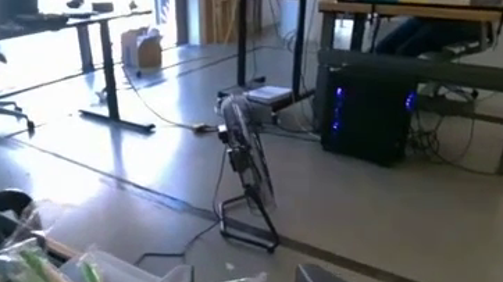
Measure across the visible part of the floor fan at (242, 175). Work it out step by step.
Actual size ≈ 64.9 cm
Opposite edges: (233, 95), (250, 244)
Size in pixels = √((250 − 233)² + (244 − 95)²) = 150 px
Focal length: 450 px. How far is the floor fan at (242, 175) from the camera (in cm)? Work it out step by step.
Depth = focal length × actual size / size in pixels = 450 × 64.9 / 150 = 194.7 cm
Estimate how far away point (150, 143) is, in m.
3.04
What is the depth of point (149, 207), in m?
2.30
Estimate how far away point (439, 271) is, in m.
1.80
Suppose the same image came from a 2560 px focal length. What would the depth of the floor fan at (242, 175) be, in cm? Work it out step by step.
Depth = focal length × actual size / size in pixels = 2560 × 64.9 / 150 = 1107.6 cm
